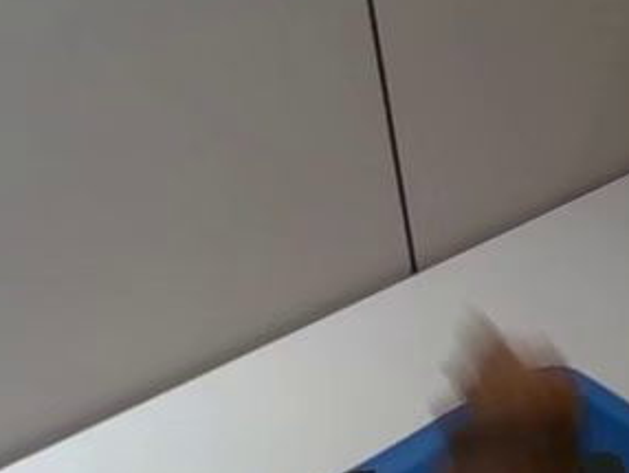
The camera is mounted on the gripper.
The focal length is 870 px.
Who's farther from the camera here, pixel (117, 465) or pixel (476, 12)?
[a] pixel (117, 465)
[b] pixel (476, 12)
b
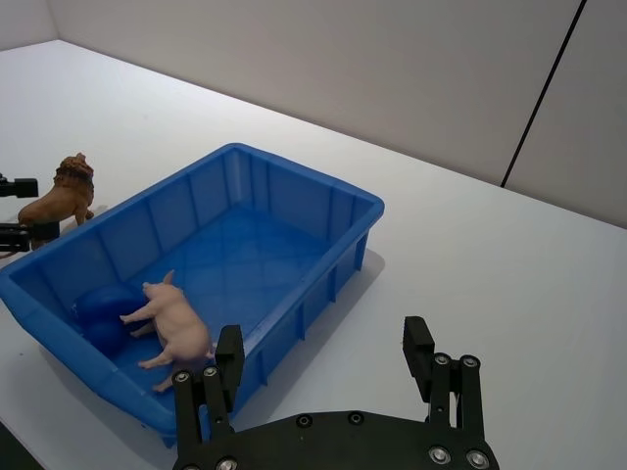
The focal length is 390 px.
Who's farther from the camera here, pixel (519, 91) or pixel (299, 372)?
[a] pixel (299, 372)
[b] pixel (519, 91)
b
